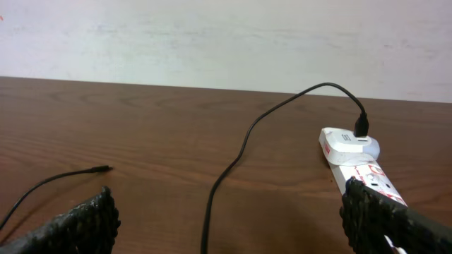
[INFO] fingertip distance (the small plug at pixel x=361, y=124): 310 millimetres
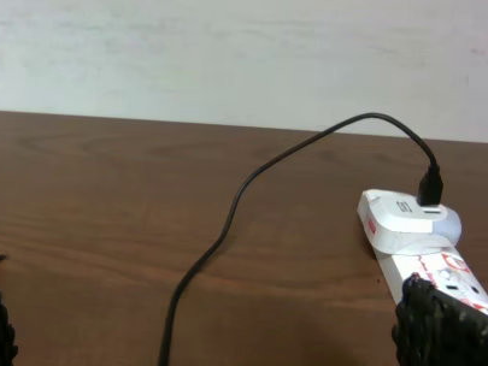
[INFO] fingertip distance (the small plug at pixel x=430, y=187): 308 millimetres
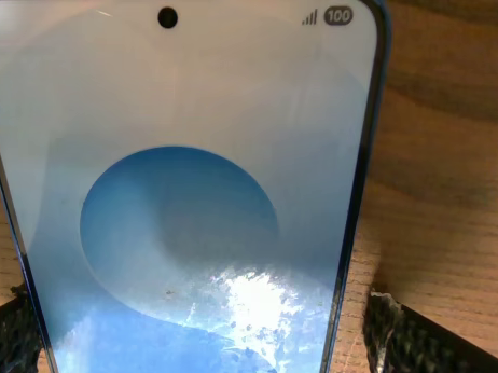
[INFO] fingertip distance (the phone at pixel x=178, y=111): 57 millimetres
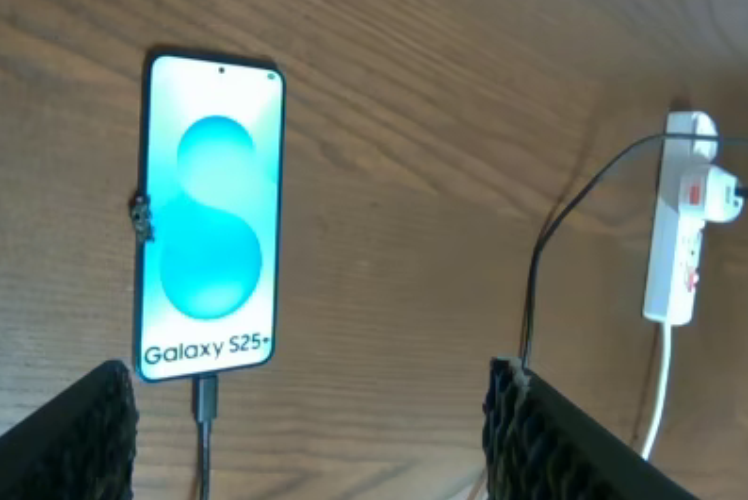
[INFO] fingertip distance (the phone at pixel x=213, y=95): 227 millimetres
